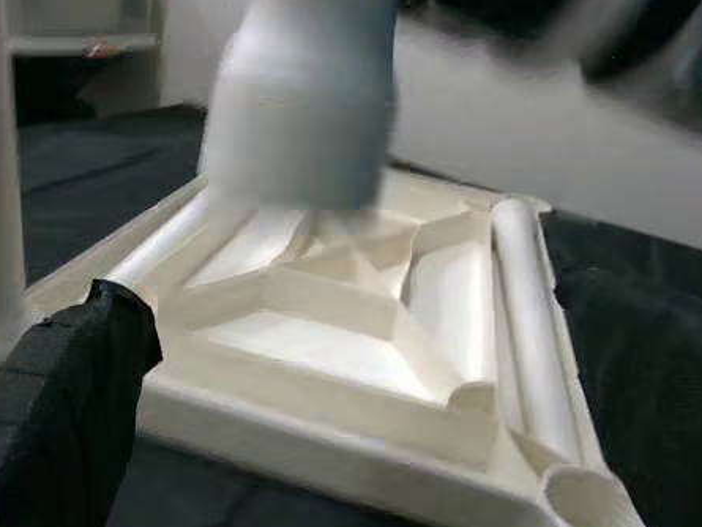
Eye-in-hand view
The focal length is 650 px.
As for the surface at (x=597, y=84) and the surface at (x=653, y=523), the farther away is the surface at (x=597, y=84).
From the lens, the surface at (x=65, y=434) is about 7.0 cm away.
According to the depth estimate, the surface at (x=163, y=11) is 98.6 cm from the camera.
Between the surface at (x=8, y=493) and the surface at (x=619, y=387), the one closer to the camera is the surface at (x=8, y=493).
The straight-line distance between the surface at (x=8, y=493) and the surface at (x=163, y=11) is 105.0 cm.
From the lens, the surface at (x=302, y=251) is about 51.8 cm away.
